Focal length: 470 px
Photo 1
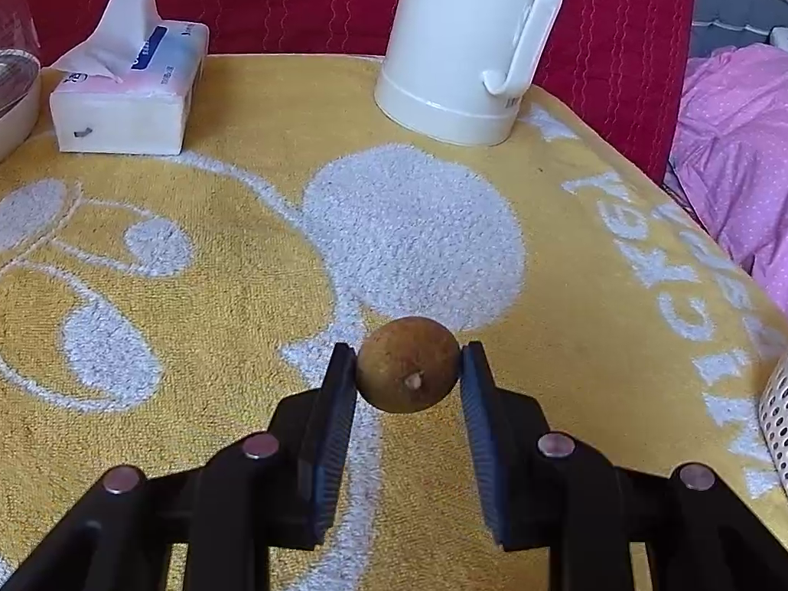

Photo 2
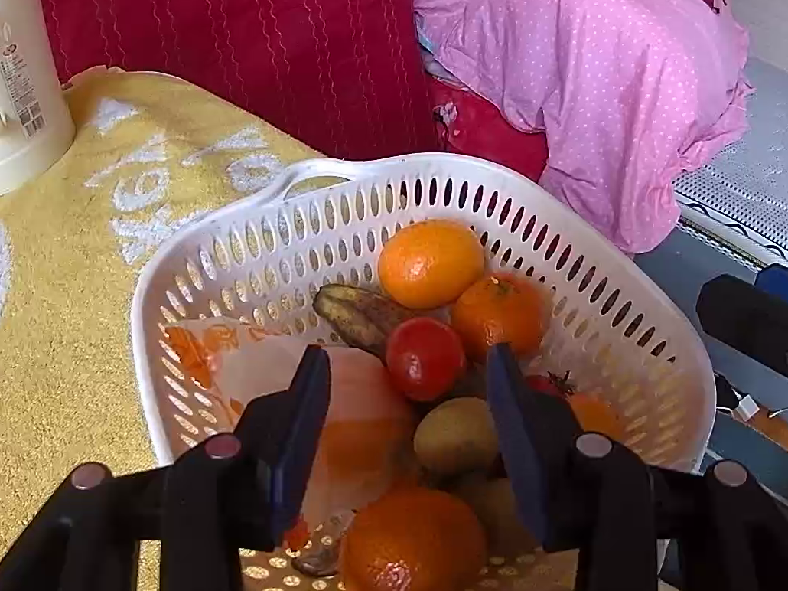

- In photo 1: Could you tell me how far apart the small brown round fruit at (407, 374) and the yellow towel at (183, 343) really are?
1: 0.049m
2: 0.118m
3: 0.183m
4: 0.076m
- 2
